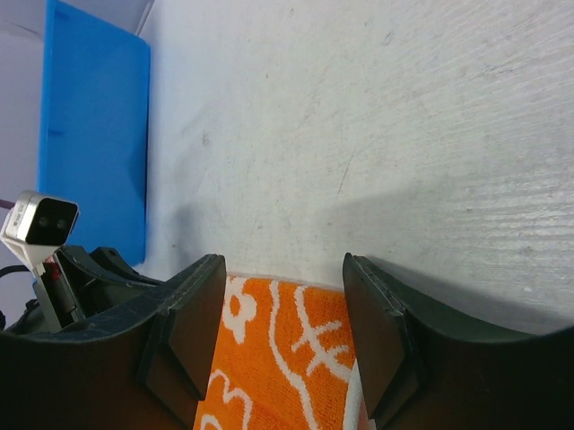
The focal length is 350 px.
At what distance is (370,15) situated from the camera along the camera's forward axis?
15.5cm

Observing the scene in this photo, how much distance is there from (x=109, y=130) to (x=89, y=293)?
270mm

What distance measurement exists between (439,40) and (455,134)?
1.42 inches

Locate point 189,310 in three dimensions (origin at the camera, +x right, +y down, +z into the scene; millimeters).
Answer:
(-26, 27, 97)

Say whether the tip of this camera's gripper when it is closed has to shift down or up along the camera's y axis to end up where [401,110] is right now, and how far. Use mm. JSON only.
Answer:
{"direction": "up", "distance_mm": 60}

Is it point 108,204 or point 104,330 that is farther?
point 108,204

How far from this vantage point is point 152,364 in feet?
0.231

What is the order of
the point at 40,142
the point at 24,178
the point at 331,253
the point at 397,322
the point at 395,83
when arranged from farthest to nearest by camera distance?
the point at 24,178, the point at 40,142, the point at 331,253, the point at 395,83, the point at 397,322

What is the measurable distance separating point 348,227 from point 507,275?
0.069 metres

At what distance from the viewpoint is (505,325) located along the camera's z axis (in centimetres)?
10.3

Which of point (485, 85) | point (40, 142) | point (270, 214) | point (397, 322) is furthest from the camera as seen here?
point (40, 142)

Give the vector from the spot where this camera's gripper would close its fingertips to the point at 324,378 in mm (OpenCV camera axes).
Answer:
(21, 57, 13)

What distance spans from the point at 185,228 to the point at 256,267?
0.488 feet

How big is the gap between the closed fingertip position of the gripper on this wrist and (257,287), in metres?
0.074

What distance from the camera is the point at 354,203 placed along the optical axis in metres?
0.158

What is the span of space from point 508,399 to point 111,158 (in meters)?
0.503

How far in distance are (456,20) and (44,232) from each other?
13.12 inches

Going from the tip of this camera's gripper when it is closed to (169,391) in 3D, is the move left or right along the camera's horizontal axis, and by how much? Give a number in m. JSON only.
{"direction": "left", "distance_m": 0.024}

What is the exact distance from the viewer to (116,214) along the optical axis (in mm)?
466

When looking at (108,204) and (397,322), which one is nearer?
(397,322)

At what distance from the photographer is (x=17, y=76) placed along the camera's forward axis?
2.159 feet

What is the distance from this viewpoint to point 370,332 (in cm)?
10.6

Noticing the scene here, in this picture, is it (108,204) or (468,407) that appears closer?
(468,407)

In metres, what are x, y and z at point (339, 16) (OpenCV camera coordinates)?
(0.027, -0.097, 0.172)

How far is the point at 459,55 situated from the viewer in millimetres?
119

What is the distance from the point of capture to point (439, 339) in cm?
6.1

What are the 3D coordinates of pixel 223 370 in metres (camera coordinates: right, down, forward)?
(-0.043, 0.110, 0.247)
